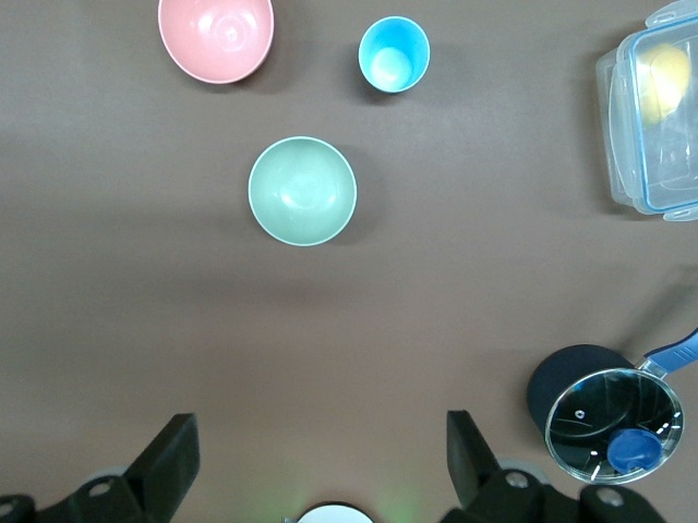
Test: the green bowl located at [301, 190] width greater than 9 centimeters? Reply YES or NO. YES.
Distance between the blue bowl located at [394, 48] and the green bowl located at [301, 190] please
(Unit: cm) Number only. 21.2
